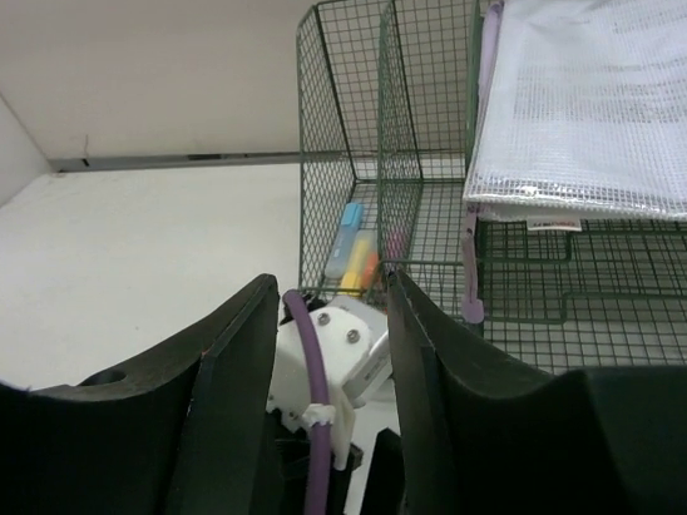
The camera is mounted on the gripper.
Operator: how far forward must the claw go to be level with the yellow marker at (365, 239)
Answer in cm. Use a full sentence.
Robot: The approach-axis offset between the TCP and the yellow marker at (365, 239) is 26.7 centimeters.
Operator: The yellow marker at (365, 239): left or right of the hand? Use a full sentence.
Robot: To bring the tool in line with the yellow marker at (365, 239), nudge it right.
